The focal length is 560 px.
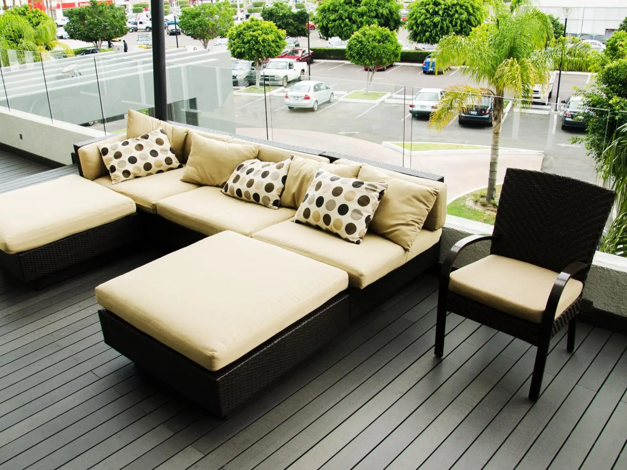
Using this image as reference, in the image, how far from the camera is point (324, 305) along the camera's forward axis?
9.66 feet

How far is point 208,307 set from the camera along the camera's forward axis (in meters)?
2.66

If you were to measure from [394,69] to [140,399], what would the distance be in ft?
99.2

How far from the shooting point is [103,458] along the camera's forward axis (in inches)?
94.5

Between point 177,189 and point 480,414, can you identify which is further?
point 177,189

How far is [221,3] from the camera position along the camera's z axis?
33.8 meters

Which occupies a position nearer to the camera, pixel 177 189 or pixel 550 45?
pixel 177 189

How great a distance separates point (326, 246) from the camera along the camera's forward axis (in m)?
3.32

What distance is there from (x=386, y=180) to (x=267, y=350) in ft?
4.72

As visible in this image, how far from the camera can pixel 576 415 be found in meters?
2.62

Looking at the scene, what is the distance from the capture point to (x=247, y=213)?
3.87 metres

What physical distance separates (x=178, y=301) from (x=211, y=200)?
147cm

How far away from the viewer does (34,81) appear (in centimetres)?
680

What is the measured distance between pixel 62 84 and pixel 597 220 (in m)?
6.04

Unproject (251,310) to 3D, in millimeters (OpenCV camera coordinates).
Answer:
(-293, 356, 2644)

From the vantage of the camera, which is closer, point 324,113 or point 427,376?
point 427,376

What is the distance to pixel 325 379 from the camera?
114 inches

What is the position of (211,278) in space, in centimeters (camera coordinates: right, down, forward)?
(-54, 23, 294)

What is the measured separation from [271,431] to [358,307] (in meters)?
0.92

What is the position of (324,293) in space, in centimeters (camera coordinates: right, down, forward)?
(6, 30, 289)

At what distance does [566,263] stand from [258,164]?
219cm

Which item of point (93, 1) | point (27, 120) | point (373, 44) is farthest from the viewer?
point (93, 1)

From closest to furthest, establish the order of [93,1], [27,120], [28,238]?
[28,238] < [27,120] < [93,1]
